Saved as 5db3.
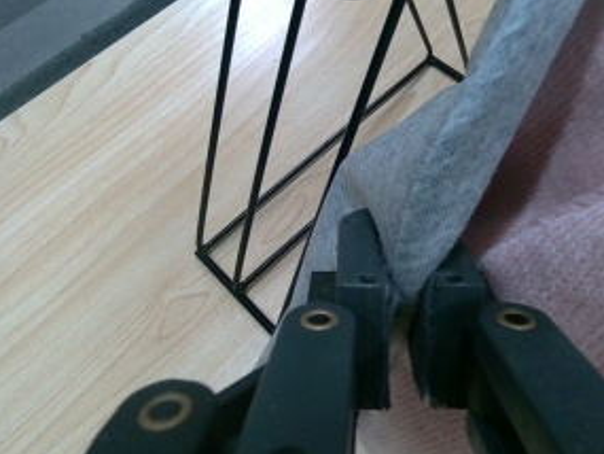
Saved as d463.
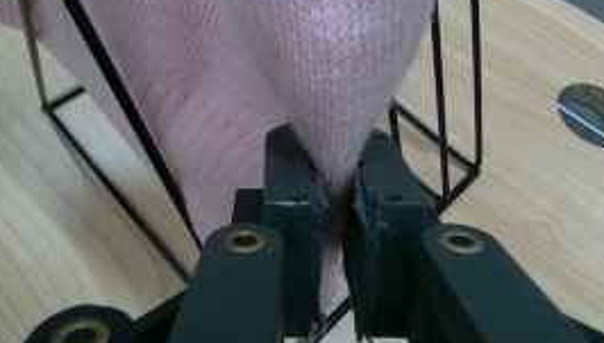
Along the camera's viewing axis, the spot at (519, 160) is 291 millimeters out.
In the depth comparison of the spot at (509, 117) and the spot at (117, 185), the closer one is the spot at (117, 185).
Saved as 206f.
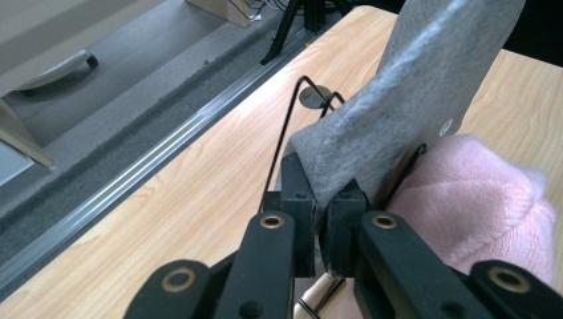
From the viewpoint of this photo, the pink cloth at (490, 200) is 119 millimeters away.
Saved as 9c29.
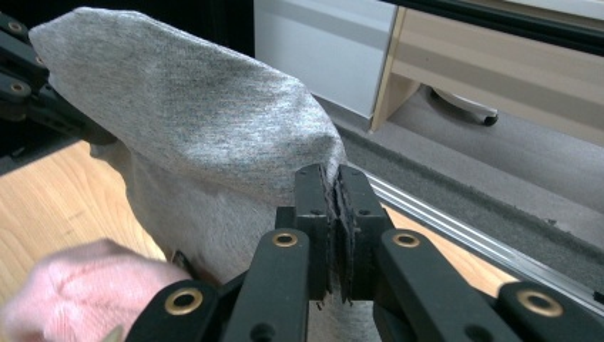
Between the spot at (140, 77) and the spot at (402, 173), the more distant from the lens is the spot at (402, 173).
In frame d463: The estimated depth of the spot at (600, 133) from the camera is 311 millimeters.
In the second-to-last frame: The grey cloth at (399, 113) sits 92 millimeters from the camera.
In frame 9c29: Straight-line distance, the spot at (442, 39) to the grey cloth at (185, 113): 1243 millimeters.
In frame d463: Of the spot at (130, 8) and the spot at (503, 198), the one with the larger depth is the spot at (503, 198).
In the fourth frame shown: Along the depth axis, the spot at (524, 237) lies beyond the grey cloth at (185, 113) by 992 millimeters.
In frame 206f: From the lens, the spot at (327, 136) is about 85 millimeters away.
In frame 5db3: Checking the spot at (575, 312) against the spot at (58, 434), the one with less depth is the spot at (575, 312).
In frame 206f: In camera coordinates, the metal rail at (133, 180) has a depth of 1099 millimeters.
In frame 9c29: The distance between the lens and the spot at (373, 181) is 1268 millimeters.
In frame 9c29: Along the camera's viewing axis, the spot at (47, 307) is 135 millimeters out.
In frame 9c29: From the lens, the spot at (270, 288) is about 56 millimeters away.
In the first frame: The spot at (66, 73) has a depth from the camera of 1154 millimeters.
